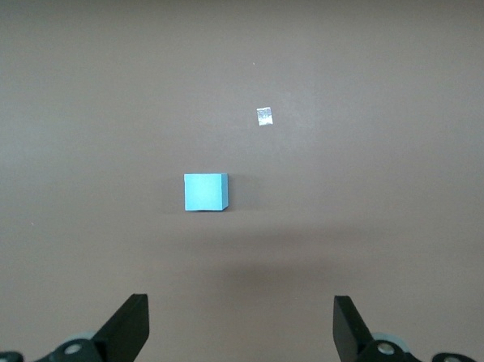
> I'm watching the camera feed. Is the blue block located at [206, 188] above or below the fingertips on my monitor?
above
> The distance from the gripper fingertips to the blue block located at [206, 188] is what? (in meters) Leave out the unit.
0.348
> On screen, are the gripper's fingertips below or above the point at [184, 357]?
above
